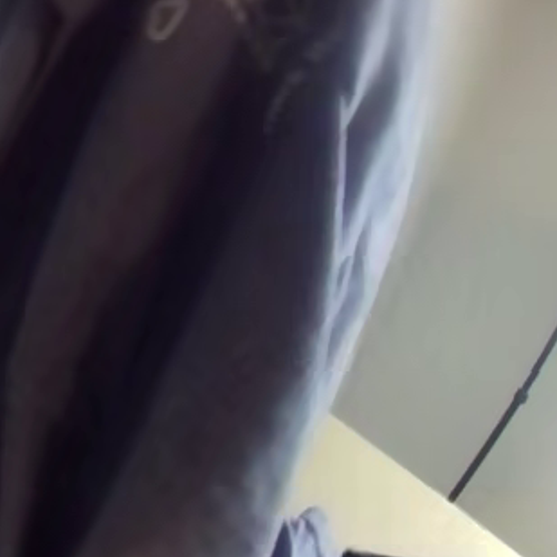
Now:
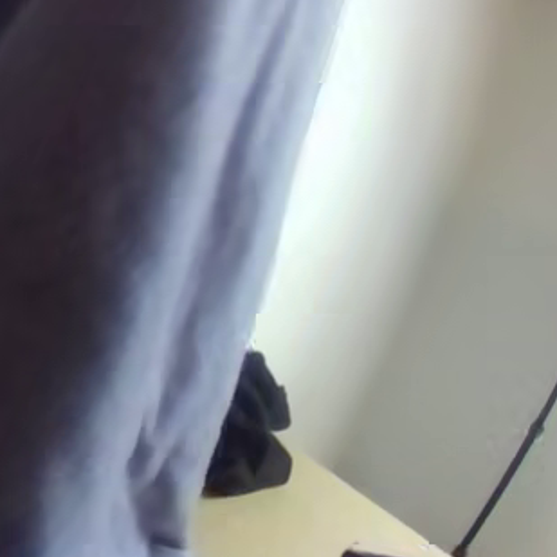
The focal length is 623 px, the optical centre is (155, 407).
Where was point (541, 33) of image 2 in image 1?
[542, 19]
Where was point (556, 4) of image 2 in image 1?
out of view
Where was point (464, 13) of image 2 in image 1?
out of view
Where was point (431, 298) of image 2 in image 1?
[420, 267]
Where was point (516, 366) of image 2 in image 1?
[501, 337]
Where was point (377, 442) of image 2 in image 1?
[362, 405]
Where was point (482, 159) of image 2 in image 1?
[476, 136]
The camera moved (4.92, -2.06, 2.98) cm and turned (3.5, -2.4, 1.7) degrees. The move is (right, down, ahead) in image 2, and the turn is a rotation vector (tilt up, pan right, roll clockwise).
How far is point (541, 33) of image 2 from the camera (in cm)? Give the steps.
Same point in image 1: (542, 19)
Lens distortion: too large to triangulate
Depth by eye ≈ 126.6 cm
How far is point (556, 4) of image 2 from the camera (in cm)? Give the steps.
Same point in image 1: out of view, so can't triangulate
Depth by eye ≈ 121.0 cm
